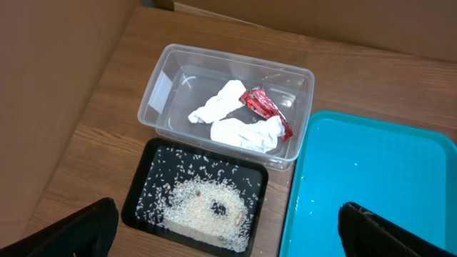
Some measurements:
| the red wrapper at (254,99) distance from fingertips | 43 cm |
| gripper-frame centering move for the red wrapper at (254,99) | right: 5 cm, down: 9 cm |
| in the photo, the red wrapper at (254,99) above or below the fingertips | above |
